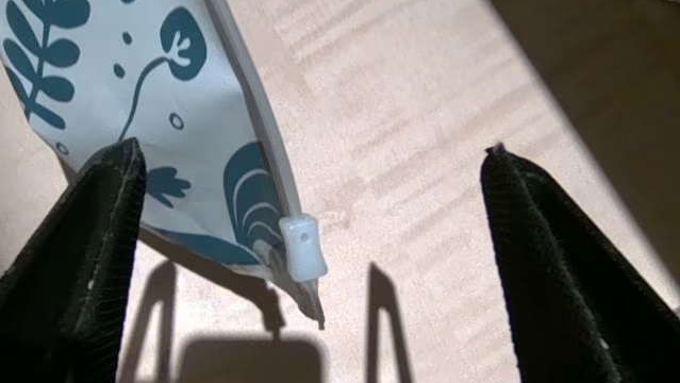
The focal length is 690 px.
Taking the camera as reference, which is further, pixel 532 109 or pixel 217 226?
pixel 532 109

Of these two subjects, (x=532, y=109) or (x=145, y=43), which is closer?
(x=145, y=43)

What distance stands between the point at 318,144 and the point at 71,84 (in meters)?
0.103

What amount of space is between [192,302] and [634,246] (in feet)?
0.518

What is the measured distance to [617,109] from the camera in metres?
0.268

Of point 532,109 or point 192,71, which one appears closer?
point 192,71

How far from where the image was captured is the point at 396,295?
0.779 ft

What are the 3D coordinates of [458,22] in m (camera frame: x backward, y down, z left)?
(-0.265, -0.064, -0.044)

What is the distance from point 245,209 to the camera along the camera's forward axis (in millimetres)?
164

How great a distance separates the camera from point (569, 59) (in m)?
0.270

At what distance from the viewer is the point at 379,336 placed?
9.19 inches

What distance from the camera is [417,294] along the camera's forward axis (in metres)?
0.239

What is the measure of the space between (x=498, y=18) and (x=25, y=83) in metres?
0.179

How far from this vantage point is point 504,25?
0.268m

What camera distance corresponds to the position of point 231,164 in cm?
15.8

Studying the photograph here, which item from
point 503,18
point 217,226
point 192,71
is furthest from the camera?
point 503,18

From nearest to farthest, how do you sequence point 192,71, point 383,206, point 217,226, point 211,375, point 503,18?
point 192,71 < point 217,226 < point 211,375 < point 383,206 < point 503,18

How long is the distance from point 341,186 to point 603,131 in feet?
0.333

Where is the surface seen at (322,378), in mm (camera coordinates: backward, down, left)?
(-227, 61, 6)

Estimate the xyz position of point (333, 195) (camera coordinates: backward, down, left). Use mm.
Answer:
(-242, 1, 3)

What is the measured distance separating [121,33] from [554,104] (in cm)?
17.3

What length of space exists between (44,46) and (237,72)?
5.2 centimetres

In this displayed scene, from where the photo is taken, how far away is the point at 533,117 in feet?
0.858
